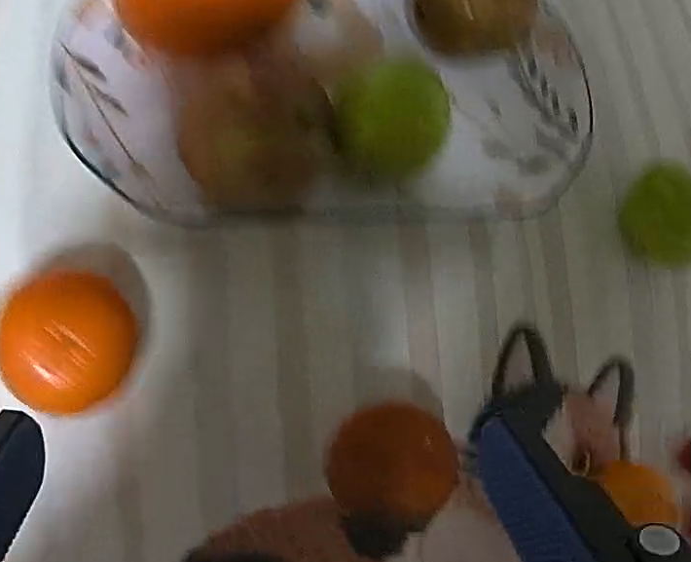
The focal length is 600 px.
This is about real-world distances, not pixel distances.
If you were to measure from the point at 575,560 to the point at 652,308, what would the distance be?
0.29 metres

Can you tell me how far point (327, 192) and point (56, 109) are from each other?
0.13 meters

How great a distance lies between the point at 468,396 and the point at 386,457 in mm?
75

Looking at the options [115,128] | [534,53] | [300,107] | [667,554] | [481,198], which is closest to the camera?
[667,554]

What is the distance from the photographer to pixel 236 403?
0.869 feet

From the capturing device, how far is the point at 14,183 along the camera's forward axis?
10.06 inches

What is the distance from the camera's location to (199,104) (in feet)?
0.72

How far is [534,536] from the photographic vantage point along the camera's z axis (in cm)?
8.9

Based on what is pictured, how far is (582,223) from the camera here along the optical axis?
321 mm

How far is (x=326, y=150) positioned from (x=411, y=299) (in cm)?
8.8

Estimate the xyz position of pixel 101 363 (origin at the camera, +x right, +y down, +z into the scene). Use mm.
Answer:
(-93, 33, 216)

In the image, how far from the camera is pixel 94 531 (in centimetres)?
24.1

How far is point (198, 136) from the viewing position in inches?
8.74

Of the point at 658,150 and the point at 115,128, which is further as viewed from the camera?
the point at 658,150

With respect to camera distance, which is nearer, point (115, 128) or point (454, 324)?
point (115, 128)

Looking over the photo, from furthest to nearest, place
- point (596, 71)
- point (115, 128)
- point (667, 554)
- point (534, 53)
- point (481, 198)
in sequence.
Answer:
point (596, 71) → point (534, 53) → point (481, 198) → point (115, 128) → point (667, 554)

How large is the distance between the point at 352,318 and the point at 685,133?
10.59 inches

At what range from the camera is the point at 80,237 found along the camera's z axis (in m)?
0.26

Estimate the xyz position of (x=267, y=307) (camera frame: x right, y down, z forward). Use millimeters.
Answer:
(-36, 12, 275)

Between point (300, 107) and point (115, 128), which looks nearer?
point (300, 107)

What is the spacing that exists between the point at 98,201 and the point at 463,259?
183mm

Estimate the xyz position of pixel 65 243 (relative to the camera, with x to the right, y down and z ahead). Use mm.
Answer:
(-130, -17, 257)

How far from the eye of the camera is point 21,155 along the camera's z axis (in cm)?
25.8
